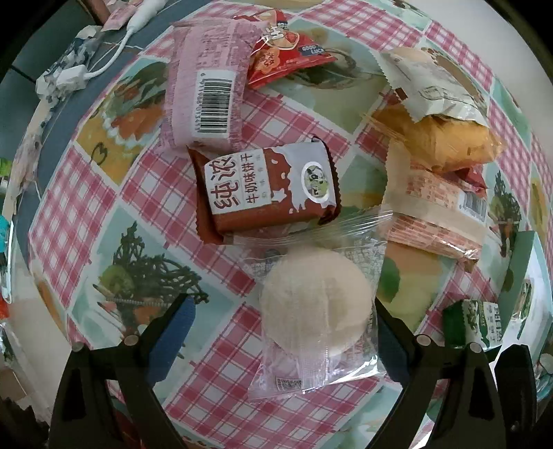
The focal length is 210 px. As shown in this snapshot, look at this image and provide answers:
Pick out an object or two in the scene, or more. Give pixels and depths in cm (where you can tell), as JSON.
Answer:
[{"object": "barcode", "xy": [207, 93], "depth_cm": 9.1}, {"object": "red pouch", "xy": [289, 55], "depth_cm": 11.1}, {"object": "brown biscuit pack", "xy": [266, 188], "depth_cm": 10.2}, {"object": "beige-and-red pack", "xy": [436, 214], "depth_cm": 9.6}, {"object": "yellow bread bag", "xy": [446, 133]}]

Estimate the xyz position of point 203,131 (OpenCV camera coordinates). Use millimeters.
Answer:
(-40, -58, 102)

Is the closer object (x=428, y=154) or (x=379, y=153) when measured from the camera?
(x=428, y=154)

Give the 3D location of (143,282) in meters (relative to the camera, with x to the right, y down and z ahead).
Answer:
(-0.092, 0.031, 0.126)

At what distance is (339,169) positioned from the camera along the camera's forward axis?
12.7 centimetres

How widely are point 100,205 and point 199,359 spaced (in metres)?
0.143

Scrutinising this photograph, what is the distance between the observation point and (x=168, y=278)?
126mm

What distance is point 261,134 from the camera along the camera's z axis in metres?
0.128

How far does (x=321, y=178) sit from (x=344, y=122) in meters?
0.063

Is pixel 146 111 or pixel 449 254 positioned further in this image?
pixel 146 111

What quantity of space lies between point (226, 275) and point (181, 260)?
31mm

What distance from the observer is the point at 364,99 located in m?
0.128

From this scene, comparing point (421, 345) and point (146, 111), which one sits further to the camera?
point (146, 111)

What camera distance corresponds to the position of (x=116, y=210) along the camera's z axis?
12.8cm

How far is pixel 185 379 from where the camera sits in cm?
12.0

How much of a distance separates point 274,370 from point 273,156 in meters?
0.107

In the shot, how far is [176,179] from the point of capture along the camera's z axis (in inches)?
5.04

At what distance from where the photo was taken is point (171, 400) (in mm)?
116
